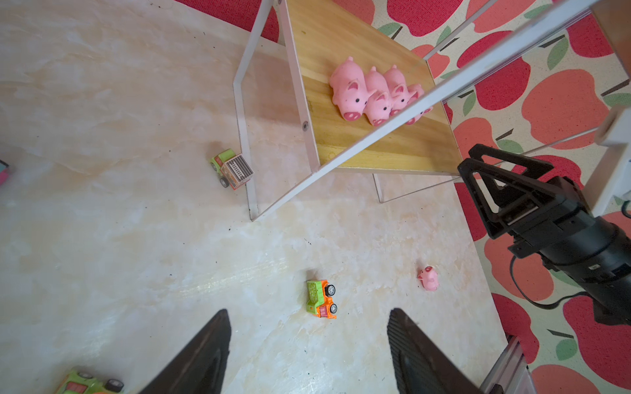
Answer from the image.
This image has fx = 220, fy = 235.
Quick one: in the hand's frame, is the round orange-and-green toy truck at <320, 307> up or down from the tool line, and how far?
down: 0.169 m

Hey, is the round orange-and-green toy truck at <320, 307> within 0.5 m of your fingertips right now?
yes

